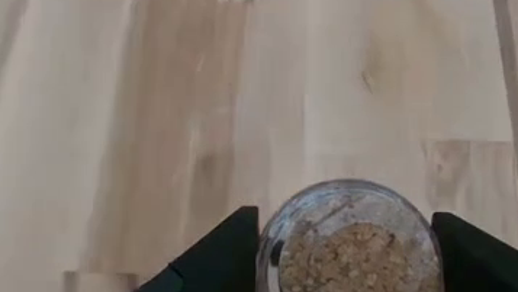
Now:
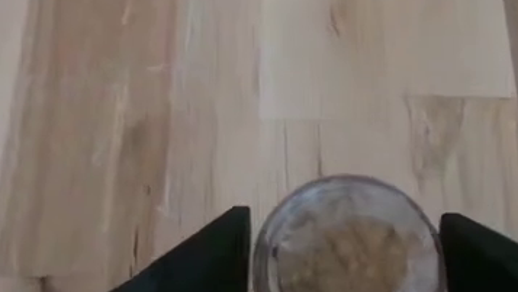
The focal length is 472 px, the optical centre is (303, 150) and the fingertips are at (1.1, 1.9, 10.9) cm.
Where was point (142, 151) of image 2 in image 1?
[211, 178]
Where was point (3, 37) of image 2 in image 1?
[101, 82]
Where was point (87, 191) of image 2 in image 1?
[166, 207]
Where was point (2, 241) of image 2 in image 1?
[97, 244]
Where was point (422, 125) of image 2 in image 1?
[436, 163]
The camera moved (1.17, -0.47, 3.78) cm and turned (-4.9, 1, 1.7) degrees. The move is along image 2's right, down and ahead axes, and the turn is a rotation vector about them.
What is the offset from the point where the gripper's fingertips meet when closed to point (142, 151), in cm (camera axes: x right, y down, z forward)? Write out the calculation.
In image 1: (211, 178)
Lens distortion: small
Corrected for the turn = (211, 178) rotated by (4.9, -1, -1.7) degrees = (203, 140)
Parallax in x = 203 - 142 = 61 px
Pixels from centre = 203 - 303 = -100 px
Depth = (focal length * move right - pixels from centre * move ahead) / parallax = (472 * 1.17 - (-100) * 3.78) / 61 = (552.24 - (-378)) / 61 = 930.24 / 61 = 15.2 cm
Right of the camera = (x - centre x) * depth / focal length = (142 - 303) * 15.2 / 472 = -5.2 cm
Down from the camera = (y - centre y) * depth / focal length = (151 - 150) * 15.2 / 472 = 0.0 cm
From the fingertips = (right, down, depth) - fingertips = (-5.2, 0.0, 15.2) - (1.1, 1.9, 10.9) = (-6.3, -1.9, 4.3) cm
Would the fingertips close on that exact spot? no
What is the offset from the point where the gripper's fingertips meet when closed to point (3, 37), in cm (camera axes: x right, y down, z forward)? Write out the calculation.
In image 1: (101, 82)
Lens distortion: small
Corrected for the turn = (101, 82) rotated by (4.9, -1, -1.7) degrees = (85, 46)
Parallax in x = 85 - 3 = 82 px
Pixels from centre = 85 - 303 = -218 px
Depth = (focal length * move right - pixels from centre * move ahead) / parallax = (472 * 1.17 - (-218) * 3.78) / 82 = (552.24 - (-824.04)) / 82 = 1376.28 / 82 = 16.8 cm
Right of the camera = (x - centre x) * depth / focal length = (3 - 303) * 16.8 / 472 = -10.7 cm
Down from the camera = (y - centre y) * depth / focal length = (37 - 150) * 16.8 / 472 = -4.0 cm
From the fingertips = (right, down, depth) - fingertips = (-10.7, -4.0, 16.8) - (1.1, 1.9, 10.9) = (-11.8, -5.9, 5.9) cm
Would the fingertips close on that exact spot? no
